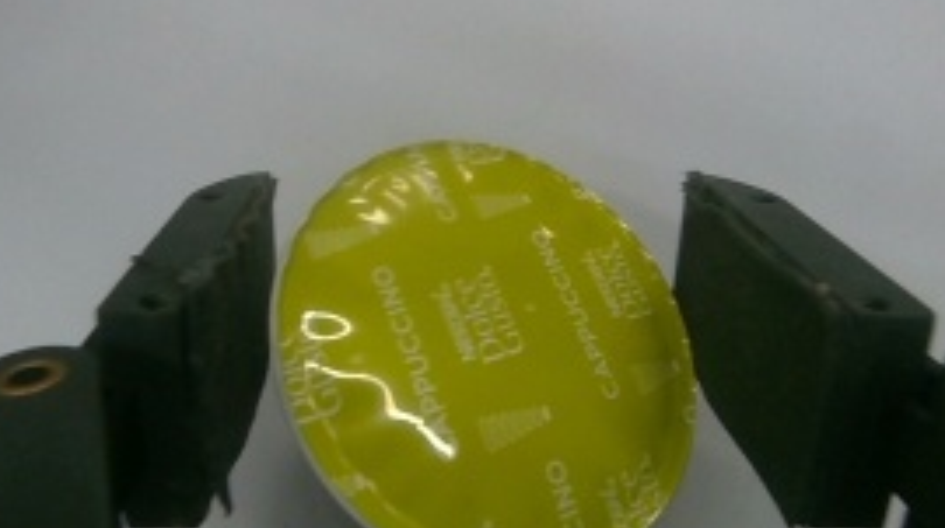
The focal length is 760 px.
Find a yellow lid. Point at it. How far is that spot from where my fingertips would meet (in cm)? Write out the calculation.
Where the fingertips would meet: at (468, 218), depth ≈ 11.2 cm
Yellow lid: at (484, 365), depth ≈ 8.4 cm
Forward = object depth - fingertip depth = 8.4 - 11.2 = -2.8 cm
Right of the fingertips ≈ 0.0 cm
Down from the fingertips ≈ 1.5 cm
Distance = √(forward² + right² + down²) = √((-2.8)² + 0.0² + 1.5²) = 3.2 cm
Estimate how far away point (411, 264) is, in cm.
8.9
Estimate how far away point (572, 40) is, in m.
0.158
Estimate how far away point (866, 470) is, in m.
0.070
